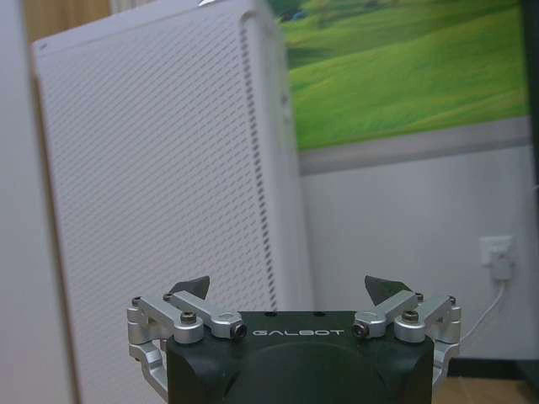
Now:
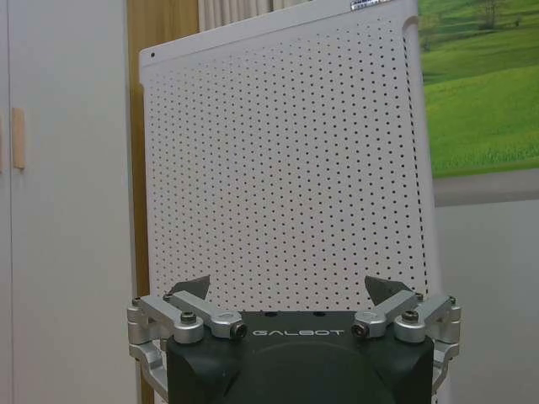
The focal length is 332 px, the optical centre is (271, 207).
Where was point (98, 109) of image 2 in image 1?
[7, 97]
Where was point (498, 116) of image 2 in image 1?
[382, 88]
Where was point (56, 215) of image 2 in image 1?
out of view
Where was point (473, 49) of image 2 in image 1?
[360, 26]
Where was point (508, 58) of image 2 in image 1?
[388, 34]
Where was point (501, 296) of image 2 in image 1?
[385, 245]
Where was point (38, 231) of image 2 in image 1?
out of view
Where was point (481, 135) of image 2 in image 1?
[368, 106]
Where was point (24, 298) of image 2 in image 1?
out of view
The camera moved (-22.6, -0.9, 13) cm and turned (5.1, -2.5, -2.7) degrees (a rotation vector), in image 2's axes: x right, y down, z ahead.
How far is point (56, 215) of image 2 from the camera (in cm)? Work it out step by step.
In image 1: out of view, so can't triangulate
Depth by eye ≈ 79.8 cm
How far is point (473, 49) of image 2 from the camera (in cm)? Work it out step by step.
In image 1: (360, 26)
Lens distortion: small
Corrected for the turn = (360, 26) rotated by (-5.1, 2.5, 2.7) degrees = (379, 65)
Parallax in x = 379 - 473 = -94 px
Pixels from centre = 379 - 271 = 108 px
Depth = (focal length * move right - pixels from centre * move ahead) / parallax = (332 * (-22.6) - 108 * 13) / (-94) = (-7503.2 - 1404) / (-94) = -8907.2 / (-94) = 94.8 cm
